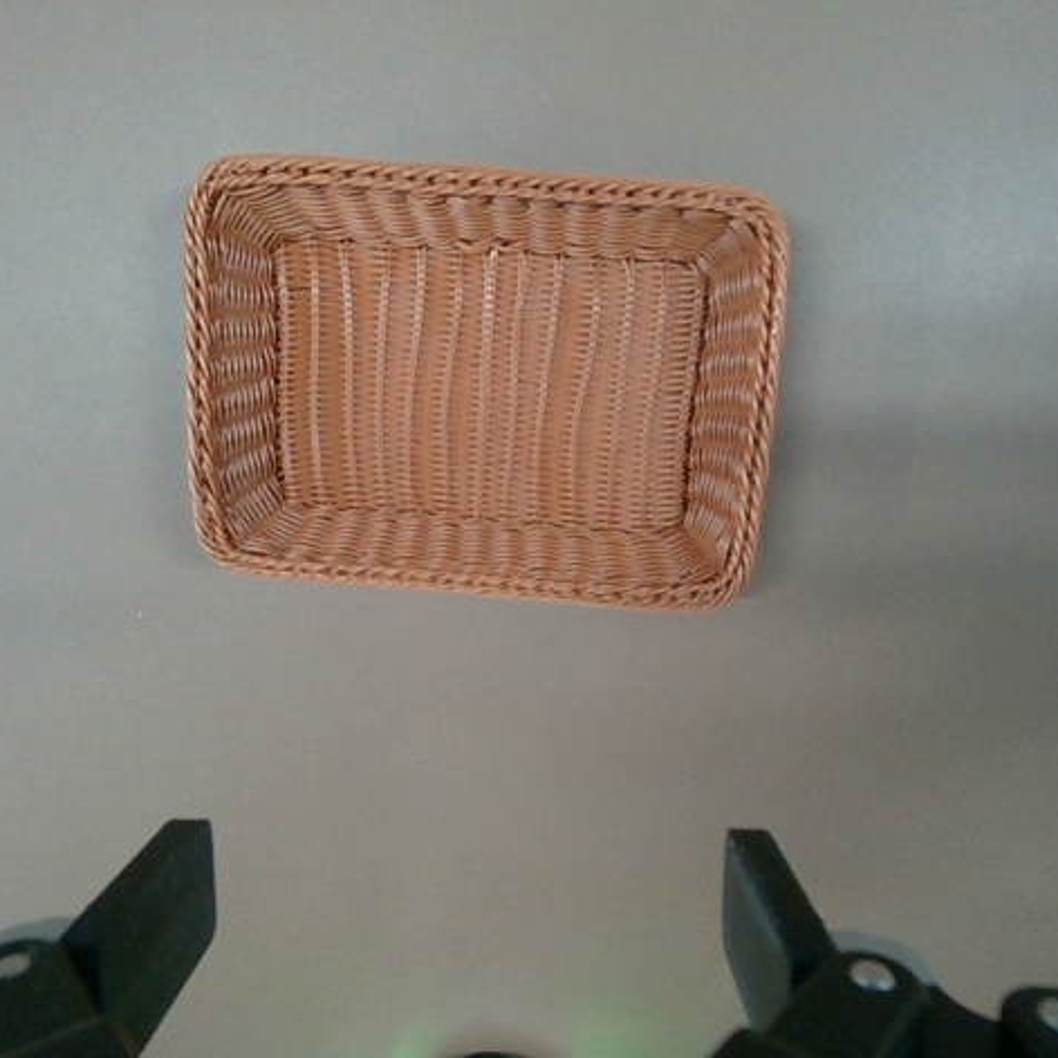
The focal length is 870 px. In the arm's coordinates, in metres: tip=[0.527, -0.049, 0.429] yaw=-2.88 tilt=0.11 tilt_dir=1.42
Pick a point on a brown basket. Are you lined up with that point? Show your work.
Brown basket: at (476, 379)
Going straight down, the gripper lands at: (538, 517)
Gap right in the image ≈ -0.038 m
Gap up in the image ≈ 0.092 m
Image right, in the arm's axes = (cos(yaw), sin(yaw)) = (cos(-2.88), sin(-2.88)) = (-0.966, -0.259)
Image up, in the arm's axes = (-sin(yaw), cos(yaw)) = (0.259, -0.966)
Move = gap right × image right + gap up × image up = -0.038 × (-0.966, -0.259) + 0.092 × (0.259, -0.966) = (0.061, -0.079) m
Target = tip + move = (0.527, -0.049) + (0.061, -0.079) = (0.588, -0.128) m
Distance to move = √(0.061² + (-0.079)²) = 0.100 m
Lined up (within 0.02 m)? 0.100 ≥ 0.02, so no
